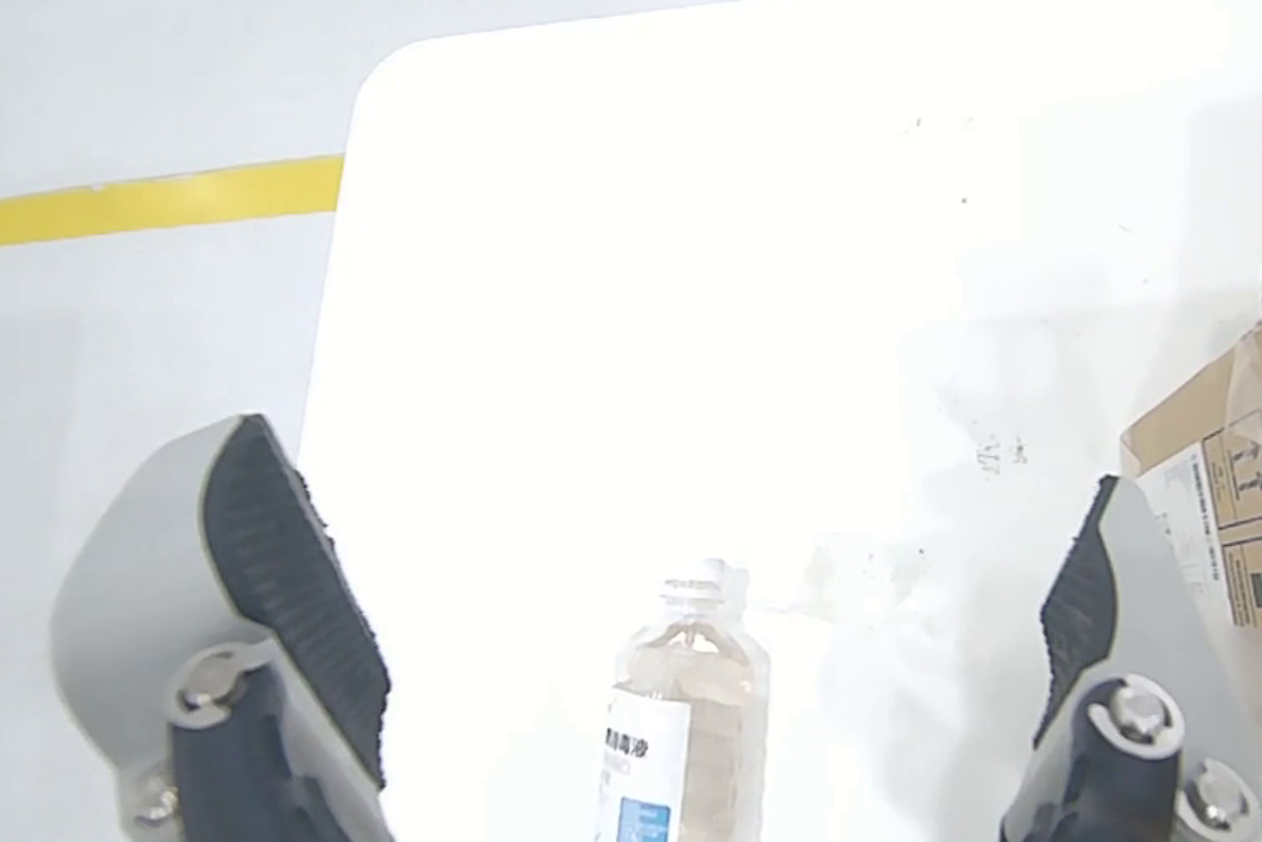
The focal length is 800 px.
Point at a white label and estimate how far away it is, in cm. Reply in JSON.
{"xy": [643, 734], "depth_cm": 35.3}
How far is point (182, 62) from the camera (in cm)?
142.0
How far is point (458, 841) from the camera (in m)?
0.422
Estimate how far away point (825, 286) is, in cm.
43.9
